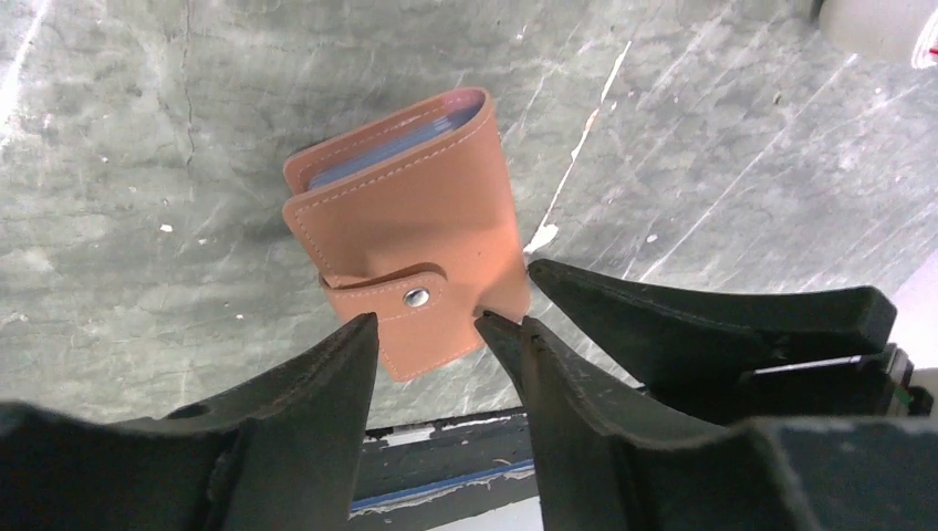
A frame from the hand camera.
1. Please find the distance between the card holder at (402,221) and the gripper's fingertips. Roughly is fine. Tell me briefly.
0.04 m in a straight line.
